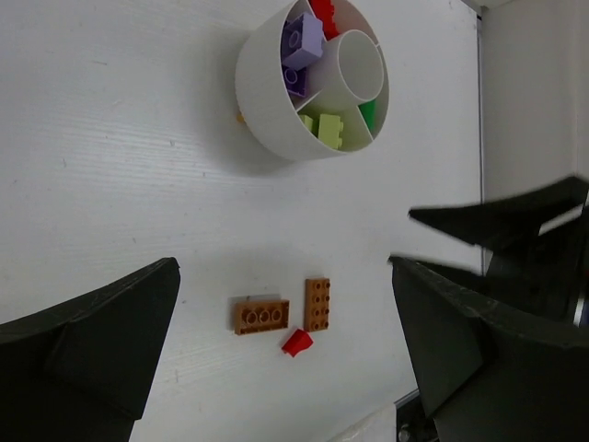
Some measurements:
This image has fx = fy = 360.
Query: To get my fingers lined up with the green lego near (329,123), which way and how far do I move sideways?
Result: Right: 3.8 cm
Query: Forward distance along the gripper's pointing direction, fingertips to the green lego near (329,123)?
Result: 20.9 cm
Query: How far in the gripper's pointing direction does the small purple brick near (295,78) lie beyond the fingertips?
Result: 21.8 cm
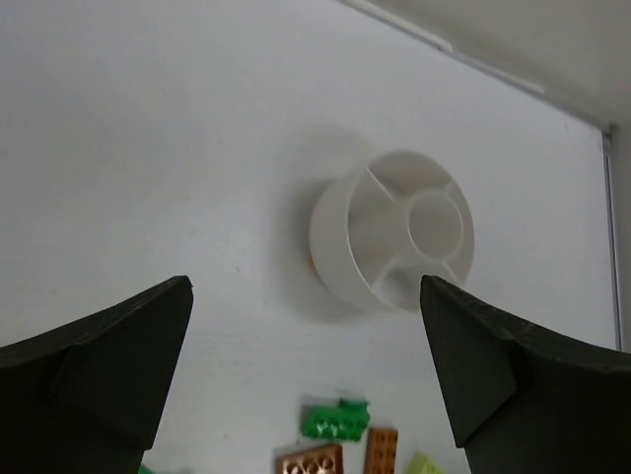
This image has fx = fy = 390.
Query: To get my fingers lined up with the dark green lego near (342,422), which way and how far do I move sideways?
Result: Right: 2.9 cm
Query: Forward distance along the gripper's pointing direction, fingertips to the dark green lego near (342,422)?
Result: 1.7 cm
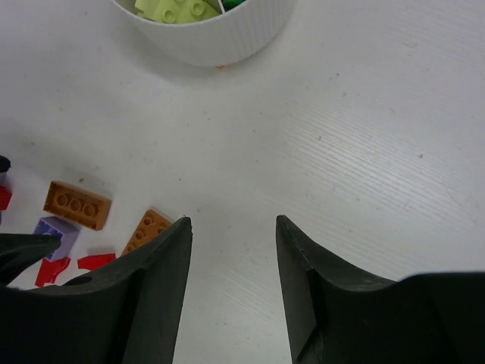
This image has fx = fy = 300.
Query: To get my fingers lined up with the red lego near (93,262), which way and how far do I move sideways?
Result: Left: 14.1 cm
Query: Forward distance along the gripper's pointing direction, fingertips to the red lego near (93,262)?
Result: 4.8 cm
